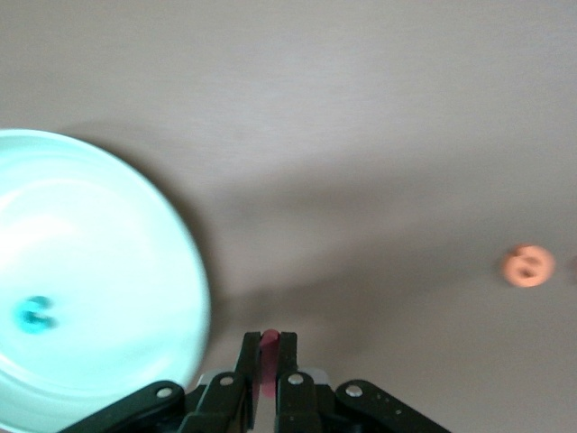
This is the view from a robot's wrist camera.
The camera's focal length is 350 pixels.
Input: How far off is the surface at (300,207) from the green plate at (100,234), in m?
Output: roughly 0.129 m
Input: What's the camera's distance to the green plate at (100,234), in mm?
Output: roughly 222 mm
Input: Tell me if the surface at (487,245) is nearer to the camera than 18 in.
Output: yes
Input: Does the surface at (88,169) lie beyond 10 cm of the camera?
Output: yes
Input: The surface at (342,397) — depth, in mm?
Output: roughly 107 mm
